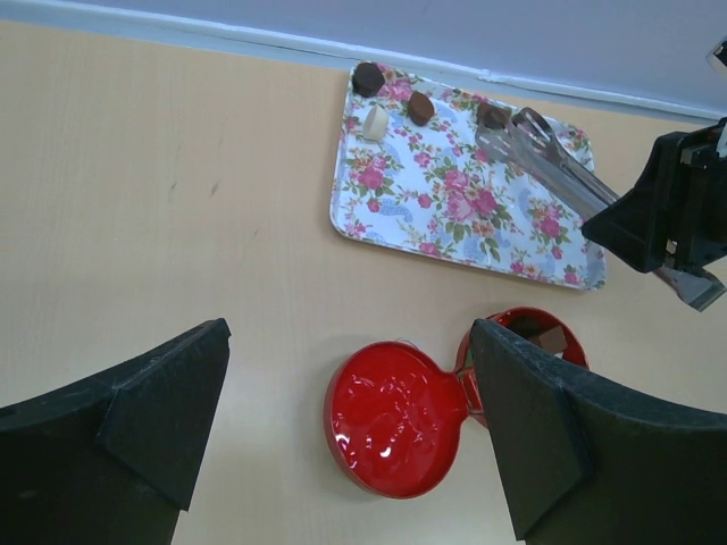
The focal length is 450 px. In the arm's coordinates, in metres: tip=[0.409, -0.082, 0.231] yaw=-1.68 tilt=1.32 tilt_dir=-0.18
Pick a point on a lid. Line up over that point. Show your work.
Lid: at (394, 414)
Where the gripper would land: (283, 411)
Error right in the picture ≈ 0.080 m
Error up in the picture ≈ -0.003 m
Picture right, in the arm's axes = (cos(yaw), sin(yaw)) = (cos(-1.68), sin(-1.68)) = (-0.109, -0.994)
Picture up, in the arm's axes = (-sin(yaw), cos(yaw)) = (0.994, -0.109)
Move = error right × picture right + error up × picture up = 0.080 × (-0.109, -0.994) + (-0.003) × (0.994, -0.109) = (-0.012, -0.079) m
Target = tip + move = (0.409, -0.082) + (-0.012, -0.079) = (0.397, -0.161) m
Distance to move = √((-0.012)² + (-0.079)²) = 0.080 m
Lined up already (within 0.02 m)? 0.080 ≥ 0.02, so no
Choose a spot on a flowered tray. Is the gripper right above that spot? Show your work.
Flowered tray: at (420, 192)
Where the gripper would land: (283, 411)
Error right in the picture ≈ 0.119 m
Error up in the picture ≈ 0.212 m
Picture right, in the arm's axes = (cos(yaw), sin(yaw)) = (cos(-1.68), sin(-1.68)) = (-0.109, -0.994)
Picture up, in the arm's axes = (-sin(yaw), cos(yaw)) = (0.994, -0.109)
Move = error right × picture right + error up × picture up = 0.119 × (-0.109, -0.994) + 0.212 × (0.994, -0.109) = (0.198, -0.141) m
Target = tip + move = (0.409, -0.082) + (0.198, -0.141) = (0.607, -0.223) m
Distance to move = √(0.198² + (-0.141)²) = 0.243 m
Lined up (within 0.02 m)? 0.243 ≥ 0.02, so no
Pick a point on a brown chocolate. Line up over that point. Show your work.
Brown chocolate: at (420, 110)
Where the gripper would land: (283, 411)
Error right in the picture ≈ 0.117 m
Error up in the picture ≈ 0.303 m
Picture right, in the arm's axes = (cos(yaw), sin(yaw)) = (cos(-1.68), sin(-1.68)) = (-0.109, -0.994)
Picture up, in the arm's axes = (-sin(yaw), cos(yaw)) = (0.994, -0.109)
Move = error right × picture right + error up × picture up = 0.117 × (-0.109, -0.994) + 0.303 × (0.994, -0.109) = (0.288, -0.149) m
Target = tip + move = (0.409, -0.082) + (0.288, -0.149) = (0.697, -0.231) m
Distance to move = √(0.288² + (-0.149)²) = 0.324 m
Lined up already (within 0.02 m)? 0.324 ≥ 0.02, so no
